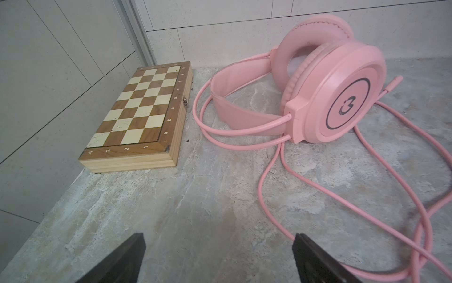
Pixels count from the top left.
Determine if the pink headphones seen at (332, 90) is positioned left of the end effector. Nope.
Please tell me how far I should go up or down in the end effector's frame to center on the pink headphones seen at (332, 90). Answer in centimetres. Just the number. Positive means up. 6.9
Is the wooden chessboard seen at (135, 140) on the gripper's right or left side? left
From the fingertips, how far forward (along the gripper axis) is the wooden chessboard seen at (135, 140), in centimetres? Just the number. 13.2
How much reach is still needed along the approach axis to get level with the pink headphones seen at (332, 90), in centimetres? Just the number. 8.7
